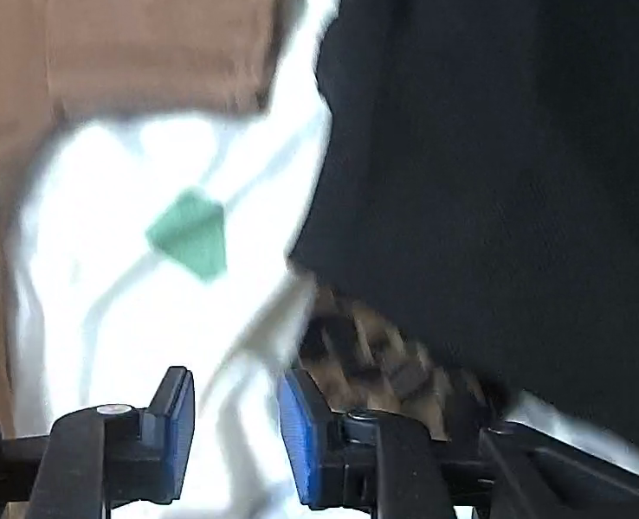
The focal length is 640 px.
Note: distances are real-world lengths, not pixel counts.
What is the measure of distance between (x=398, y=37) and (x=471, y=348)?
0.123m

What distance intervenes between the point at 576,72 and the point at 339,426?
0.195 meters

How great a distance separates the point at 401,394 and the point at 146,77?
0.237 metres

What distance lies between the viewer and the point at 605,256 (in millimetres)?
239

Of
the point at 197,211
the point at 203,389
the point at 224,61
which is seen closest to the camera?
the point at 203,389

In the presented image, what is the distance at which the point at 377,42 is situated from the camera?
9.17 inches

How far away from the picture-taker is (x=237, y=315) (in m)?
0.291

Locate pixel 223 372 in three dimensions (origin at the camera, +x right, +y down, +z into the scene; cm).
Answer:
(-4.1, 5.0, 27.9)

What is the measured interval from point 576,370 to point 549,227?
58mm

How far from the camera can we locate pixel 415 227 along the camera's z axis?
0.829ft

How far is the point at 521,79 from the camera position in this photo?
23.4 cm

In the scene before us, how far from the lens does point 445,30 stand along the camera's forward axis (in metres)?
0.233

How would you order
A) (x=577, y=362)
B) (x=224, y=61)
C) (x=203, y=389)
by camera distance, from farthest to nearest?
(x=224, y=61) > (x=203, y=389) > (x=577, y=362)

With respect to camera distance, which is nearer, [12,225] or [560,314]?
[560,314]

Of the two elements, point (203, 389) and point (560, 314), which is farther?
point (203, 389)

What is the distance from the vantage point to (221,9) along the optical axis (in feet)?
1.269

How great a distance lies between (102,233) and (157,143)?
6.3cm

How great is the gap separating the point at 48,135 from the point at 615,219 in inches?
12.20

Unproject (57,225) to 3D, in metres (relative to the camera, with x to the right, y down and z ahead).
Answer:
(-0.141, -0.018, 0.330)

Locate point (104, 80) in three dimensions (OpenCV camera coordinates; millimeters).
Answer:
(-130, -109, 368)

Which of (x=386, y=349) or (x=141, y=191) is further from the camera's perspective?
(x=141, y=191)

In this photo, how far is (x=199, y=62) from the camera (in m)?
0.369

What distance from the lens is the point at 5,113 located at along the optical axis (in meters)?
0.366
